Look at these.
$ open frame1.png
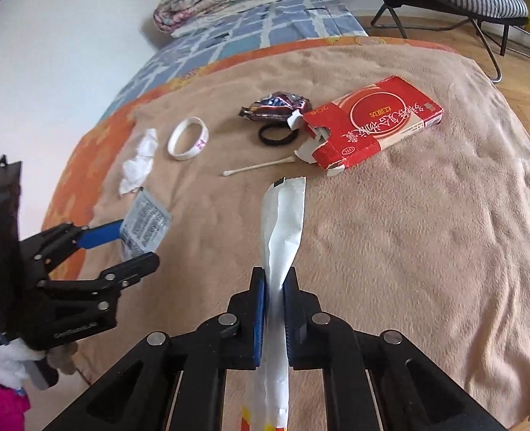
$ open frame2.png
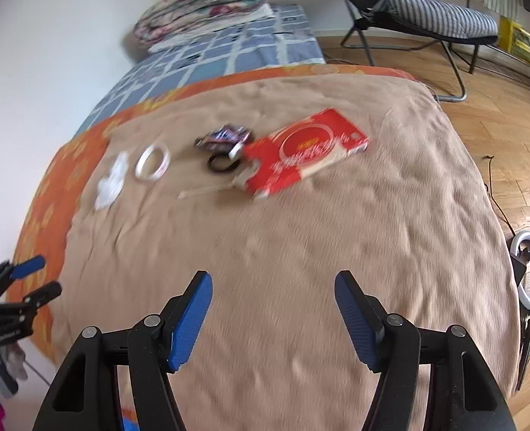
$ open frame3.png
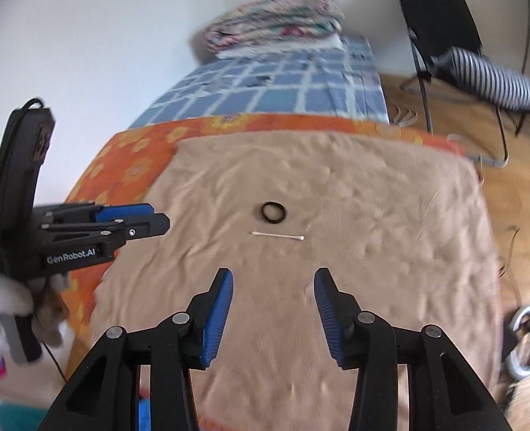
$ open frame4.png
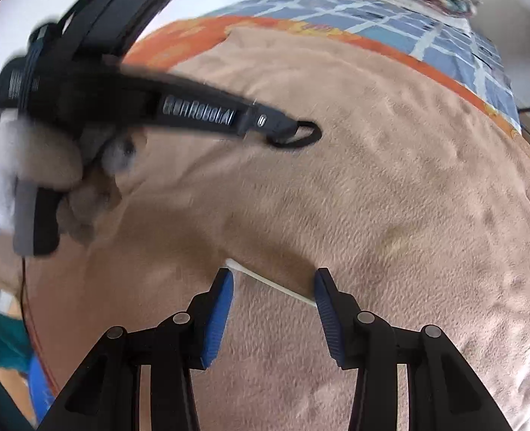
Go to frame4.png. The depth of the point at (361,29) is 36 centimetres.
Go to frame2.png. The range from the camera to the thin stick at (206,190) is 27 centimetres.
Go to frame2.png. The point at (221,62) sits 57 centimetres from the camera.
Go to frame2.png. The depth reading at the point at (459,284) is 16 centimetres.
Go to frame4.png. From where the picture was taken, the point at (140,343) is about 7 centimetres away.
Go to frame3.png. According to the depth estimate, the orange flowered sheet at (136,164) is 57 centimetres from the camera.
